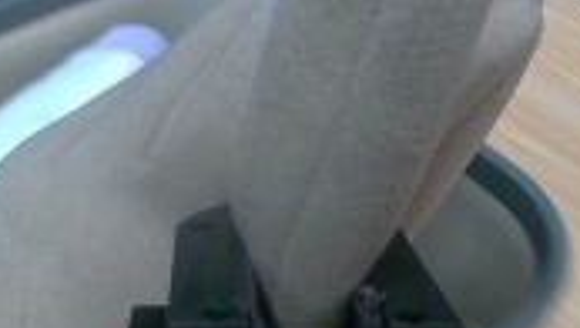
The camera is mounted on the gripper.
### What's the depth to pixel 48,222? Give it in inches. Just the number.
5.0

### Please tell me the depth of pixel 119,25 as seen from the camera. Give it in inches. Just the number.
11.0

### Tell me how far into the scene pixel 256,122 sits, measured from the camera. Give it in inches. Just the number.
3.6

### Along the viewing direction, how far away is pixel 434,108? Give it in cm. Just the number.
8.4

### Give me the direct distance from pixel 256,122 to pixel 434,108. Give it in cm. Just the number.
2.1

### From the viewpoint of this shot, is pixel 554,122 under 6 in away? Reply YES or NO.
NO.

